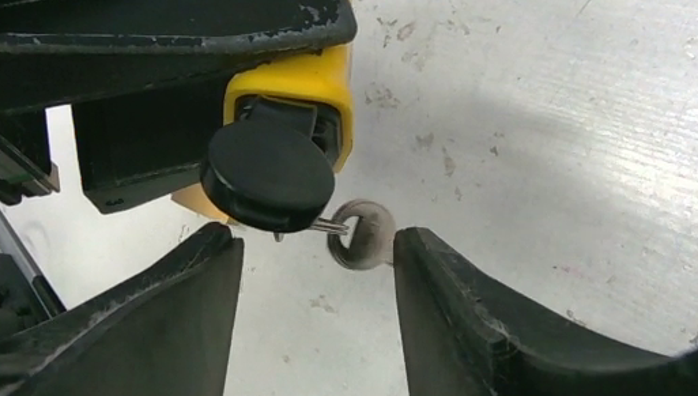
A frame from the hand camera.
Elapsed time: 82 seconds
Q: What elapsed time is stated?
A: 82 seconds
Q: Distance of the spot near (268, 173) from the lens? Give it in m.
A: 0.102m
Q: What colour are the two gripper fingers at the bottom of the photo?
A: Black
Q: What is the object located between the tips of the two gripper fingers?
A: A metal key
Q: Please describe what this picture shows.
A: The picture shows two dark gripper fingers positioned around a metal key on a pale, scuffed surface, beside a black and yellow object with a rounded black part.
